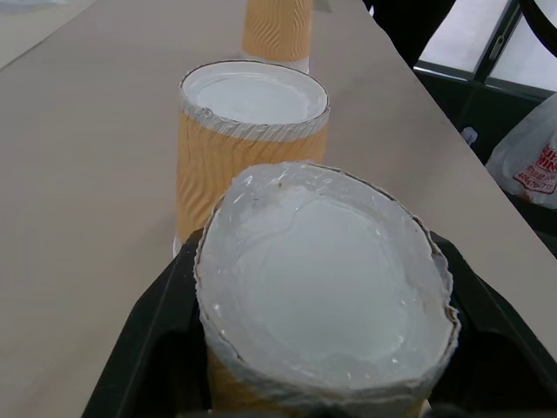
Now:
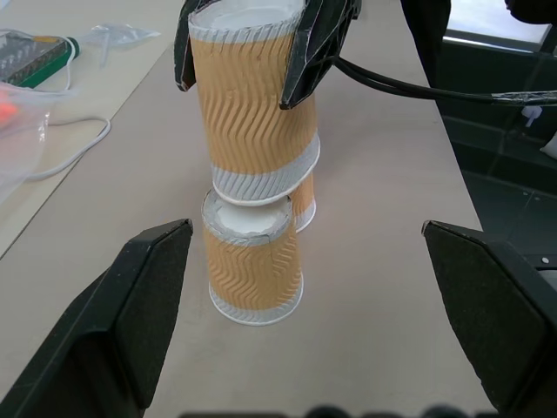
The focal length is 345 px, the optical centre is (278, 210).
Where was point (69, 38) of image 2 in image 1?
out of view
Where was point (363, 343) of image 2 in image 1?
out of view
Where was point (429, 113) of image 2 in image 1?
[424, 112]
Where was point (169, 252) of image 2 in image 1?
on the gripper
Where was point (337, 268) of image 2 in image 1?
hidden
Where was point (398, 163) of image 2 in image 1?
[404, 170]
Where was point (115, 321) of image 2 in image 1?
on the gripper
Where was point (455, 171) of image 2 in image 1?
[480, 181]
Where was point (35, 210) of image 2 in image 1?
out of view
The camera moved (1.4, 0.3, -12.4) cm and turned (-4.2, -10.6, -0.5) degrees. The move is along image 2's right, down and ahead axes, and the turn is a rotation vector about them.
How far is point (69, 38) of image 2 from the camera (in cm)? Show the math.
In image 1: out of view, so can't triangulate
Depth ≈ 52.6 cm
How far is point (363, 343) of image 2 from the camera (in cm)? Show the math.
In image 1: out of view, so can't triangulate
Depth ≈ 22.4 cm
